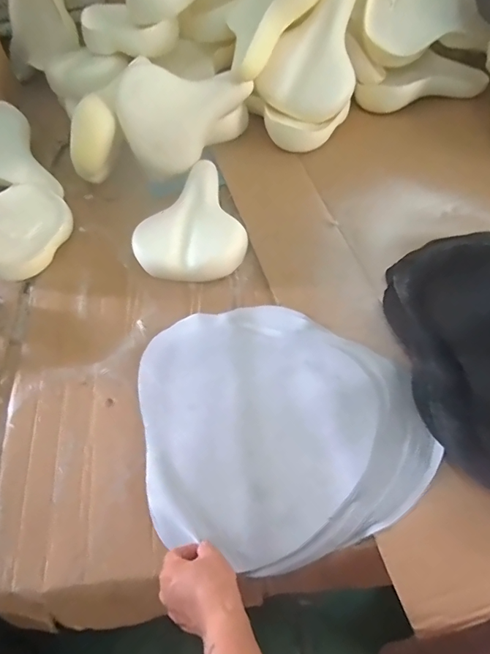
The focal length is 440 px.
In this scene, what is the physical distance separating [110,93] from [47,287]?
1.182ft

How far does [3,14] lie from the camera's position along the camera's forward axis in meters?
1.012

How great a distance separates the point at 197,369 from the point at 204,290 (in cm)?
15.4

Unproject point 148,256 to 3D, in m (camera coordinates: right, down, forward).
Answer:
(-0.161, -0.118, 0.739)

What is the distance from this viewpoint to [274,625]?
1.057m

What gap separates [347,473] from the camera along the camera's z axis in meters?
0.555

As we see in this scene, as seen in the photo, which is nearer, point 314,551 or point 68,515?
point 314,551

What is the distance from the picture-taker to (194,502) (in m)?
0.558

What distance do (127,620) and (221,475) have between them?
20.7 centimetres

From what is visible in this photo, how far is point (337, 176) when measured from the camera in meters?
0.849

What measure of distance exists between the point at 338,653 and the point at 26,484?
2.835 feet

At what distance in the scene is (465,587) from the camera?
1.641 ft

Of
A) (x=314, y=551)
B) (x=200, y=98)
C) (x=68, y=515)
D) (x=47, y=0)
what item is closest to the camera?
(x=314, y=551)

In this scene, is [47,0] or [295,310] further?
[47,0]

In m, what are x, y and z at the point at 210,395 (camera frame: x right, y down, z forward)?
(-0.048, 0.096, 0.617)

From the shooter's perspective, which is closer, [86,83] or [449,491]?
[449,491]

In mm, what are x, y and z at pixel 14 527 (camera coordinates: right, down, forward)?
(-304, 266, 582)

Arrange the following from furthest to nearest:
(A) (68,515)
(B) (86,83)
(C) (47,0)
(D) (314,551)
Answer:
(C) (47,0), (B) (86,83), (A) (68,515), (D) (314,551)

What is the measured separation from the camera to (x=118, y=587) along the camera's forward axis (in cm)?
54.6

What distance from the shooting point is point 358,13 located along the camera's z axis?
815mm

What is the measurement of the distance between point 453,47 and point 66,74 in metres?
0.731

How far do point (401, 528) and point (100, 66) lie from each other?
0.935 m

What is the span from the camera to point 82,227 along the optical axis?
2.794ft
